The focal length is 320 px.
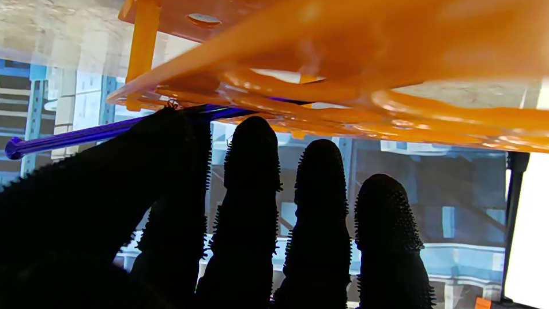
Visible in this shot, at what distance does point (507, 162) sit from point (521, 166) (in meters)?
0.024

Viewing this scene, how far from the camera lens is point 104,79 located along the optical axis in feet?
1.411

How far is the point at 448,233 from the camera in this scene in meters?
0.589

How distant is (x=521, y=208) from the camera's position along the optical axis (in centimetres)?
60.3

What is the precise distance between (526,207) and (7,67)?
858mm

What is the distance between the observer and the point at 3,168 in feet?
1.272

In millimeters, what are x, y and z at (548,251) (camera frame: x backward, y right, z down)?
(-603, 461, 164)

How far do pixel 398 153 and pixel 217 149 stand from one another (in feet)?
1.002

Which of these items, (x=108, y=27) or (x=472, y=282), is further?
(x=472, y=282)

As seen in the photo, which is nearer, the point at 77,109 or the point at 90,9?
the point at 90,9

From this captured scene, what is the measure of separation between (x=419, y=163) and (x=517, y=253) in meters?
0.232

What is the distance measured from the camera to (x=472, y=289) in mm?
600

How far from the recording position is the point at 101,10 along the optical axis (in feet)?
0.542

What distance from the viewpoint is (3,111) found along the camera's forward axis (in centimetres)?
39.0

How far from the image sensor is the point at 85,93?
0.422 m

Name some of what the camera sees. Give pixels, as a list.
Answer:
- rack (342, 18)
- rod (100, 133)

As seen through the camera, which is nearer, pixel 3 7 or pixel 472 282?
pixel 3 7

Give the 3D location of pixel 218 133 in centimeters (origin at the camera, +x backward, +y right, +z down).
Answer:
(-48.0, -8.8, -3.2)
